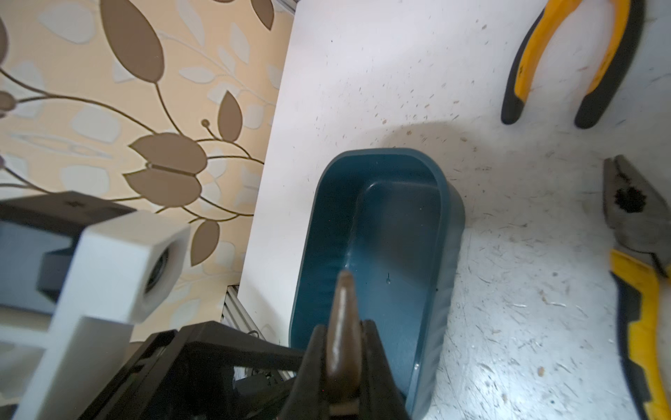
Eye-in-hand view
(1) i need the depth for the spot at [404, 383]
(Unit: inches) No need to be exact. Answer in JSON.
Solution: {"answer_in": 9}
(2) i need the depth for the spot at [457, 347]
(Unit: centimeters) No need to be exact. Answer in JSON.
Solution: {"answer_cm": 20}
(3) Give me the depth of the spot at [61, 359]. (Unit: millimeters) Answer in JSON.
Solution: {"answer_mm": 73}
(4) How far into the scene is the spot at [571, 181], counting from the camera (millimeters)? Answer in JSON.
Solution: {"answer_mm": 166}
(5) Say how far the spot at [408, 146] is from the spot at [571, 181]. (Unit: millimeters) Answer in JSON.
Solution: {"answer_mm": 143}
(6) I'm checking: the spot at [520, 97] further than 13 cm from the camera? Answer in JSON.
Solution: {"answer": true}
